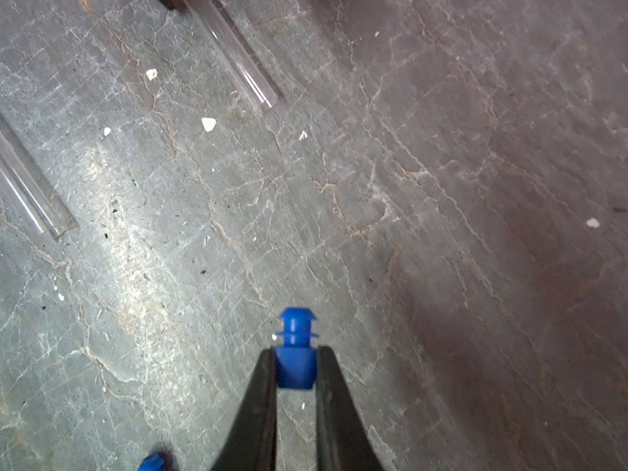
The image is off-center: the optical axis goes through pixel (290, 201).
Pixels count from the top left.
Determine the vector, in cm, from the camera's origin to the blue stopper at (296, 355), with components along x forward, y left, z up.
[8.9, -0.2, -4.2]
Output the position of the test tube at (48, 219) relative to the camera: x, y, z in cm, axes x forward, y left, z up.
[18.3, 14.5, -1.2]
